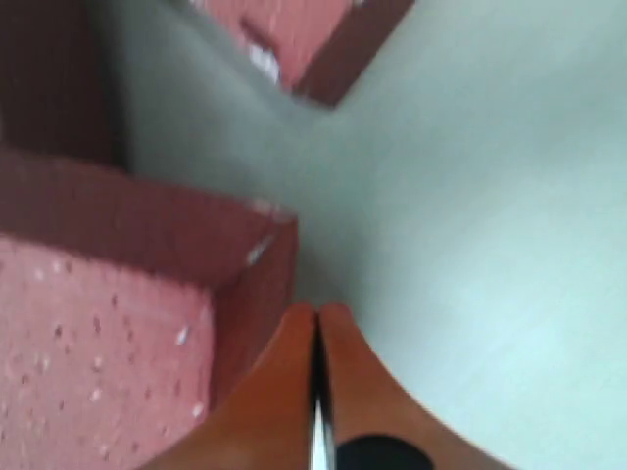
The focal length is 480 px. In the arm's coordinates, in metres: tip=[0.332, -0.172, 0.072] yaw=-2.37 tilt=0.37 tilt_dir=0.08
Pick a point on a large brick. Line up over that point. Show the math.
Large brick: pixel (144, 289)
Spot straight below the gripper: (374, 265)
Error right in the picture ~ -0.035 m
Error up in the picture ~ 0.016 m (measured parallel to the ground, though from here the point appears below the landing spot)
Picture right, in the arm's axes = (cos(yaw), sin(yaw)) = (cos(-2.37), sin(-2.37)) = (-0.717, -0.697)
Picture up, in the arm's axes = (-sin(yaw), cos(yaw)) = (0.697, -0.717)
Move = error right * picture right + error up * picture up = -0.035 * (-0.717, -0.697) + 0.016 * (0.697, -0.717) = (0.036, 0.013) m
New position = tip + move = (0.332, -0.172) + (0.036, 0.013) = (0.368, -0.159) m
Length of the move = sqrt(0.036**2 + 0.013**2) = 0.038 m
Already lined up (within 0.02 m)? 0.038 >= 0.02, so no
